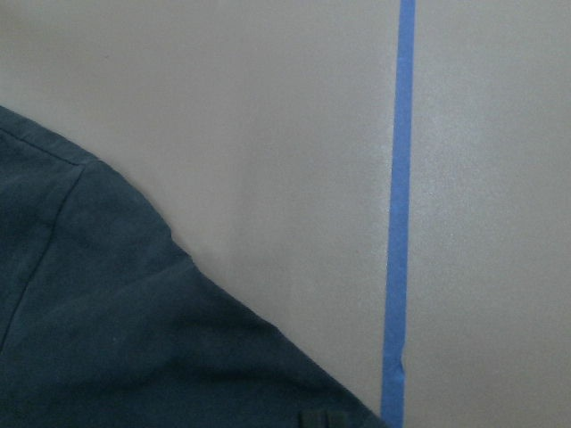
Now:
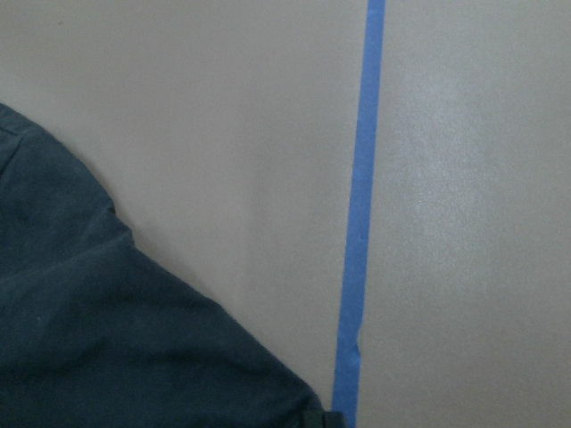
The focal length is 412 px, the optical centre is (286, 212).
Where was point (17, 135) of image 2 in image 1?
[77, 165]
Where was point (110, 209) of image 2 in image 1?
[168, 235]
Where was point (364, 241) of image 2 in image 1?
[403, 269]
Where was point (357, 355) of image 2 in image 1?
[401, 372]
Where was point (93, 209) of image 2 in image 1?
[151, 235]
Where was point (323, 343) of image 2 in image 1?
[370, 361]
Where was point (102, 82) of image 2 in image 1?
[151, 115]
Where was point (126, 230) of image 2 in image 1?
[186, 256]
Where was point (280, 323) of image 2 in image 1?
[330, 342]
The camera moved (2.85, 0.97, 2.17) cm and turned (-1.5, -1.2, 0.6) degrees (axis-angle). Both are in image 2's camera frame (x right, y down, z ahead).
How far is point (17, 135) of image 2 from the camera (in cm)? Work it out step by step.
Match in image 1: (77, 165)
Lens distortion: small
Corrected for the turn = (77, 165) rotated by (1.5, 1.2, -0.6) degrees = (87, 157)
Parallax in x = 87 - 17 = 70 px
Pixels from centre = 87 - 286 = -199 px
Depth = (focal length * move right - pixels from centre * move ahead) / parallax = (412 * 2.85 - (-199) * 2.17) / 70 = (1174.2 - (-431.83)) / 70 = 1606.03 / 70 = 22.9 cm
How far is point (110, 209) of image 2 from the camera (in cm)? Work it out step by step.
Match in image 1: (168, 235)
Lens distortion: small
Corrected for the turn = (168, 235) rotated by (1.5, 1.2, -0.6) degrees = (178, 225)
Parallax in x = 178 - 110 = 68 px
Pixels from centre = 178 - 286 = -108 px
Depth = (focal length * move right - pixels from centre * move ahead) / parallax = (412 * 2.85 - (-108) * 2.17) / 68 = (1174.2 - (-234.36)) / 68 = 1408.56 / 68 = 20.7 cm
